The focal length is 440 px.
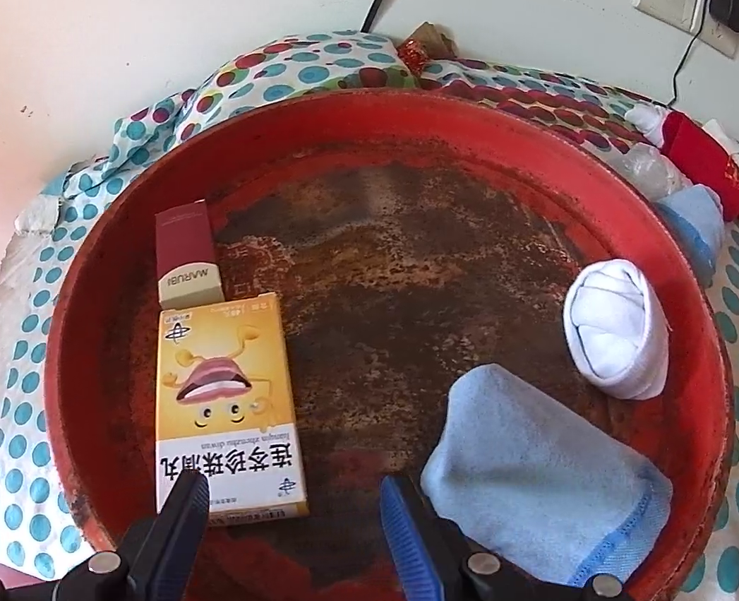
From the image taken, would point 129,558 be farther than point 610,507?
No

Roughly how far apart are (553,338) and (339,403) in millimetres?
110

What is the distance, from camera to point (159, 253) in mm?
185

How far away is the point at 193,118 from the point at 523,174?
26.8 centimetres

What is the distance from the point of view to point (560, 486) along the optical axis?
0.124m

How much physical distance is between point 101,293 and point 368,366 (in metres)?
0.131

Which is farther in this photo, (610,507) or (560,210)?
(560,210)

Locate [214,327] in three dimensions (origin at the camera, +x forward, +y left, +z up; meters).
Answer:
(0.160, 0.060, -0.010)

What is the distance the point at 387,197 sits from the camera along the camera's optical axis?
10.07 inches

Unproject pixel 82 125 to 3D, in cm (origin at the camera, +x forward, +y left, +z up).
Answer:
(44.3, 35.5, 24.7)

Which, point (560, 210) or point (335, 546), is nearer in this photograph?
point (335, 546)

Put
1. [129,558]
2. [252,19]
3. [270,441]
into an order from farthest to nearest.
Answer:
[252,19] → [270,441] → [129,558]

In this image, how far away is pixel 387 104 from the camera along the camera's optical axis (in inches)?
10.73

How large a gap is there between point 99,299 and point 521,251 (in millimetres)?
222

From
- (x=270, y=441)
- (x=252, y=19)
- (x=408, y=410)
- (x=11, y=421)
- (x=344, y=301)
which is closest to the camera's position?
(x=270, y=441)

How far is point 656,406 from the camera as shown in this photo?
0.181 m

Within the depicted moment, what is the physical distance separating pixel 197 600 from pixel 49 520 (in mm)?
258

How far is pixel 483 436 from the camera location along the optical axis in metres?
0.134

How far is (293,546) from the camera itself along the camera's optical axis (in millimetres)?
139

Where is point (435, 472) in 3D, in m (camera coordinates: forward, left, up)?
(0.136, -0.023, -0.056)

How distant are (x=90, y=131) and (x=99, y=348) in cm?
44.4

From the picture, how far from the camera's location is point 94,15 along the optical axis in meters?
0.331

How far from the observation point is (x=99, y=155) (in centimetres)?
48.2
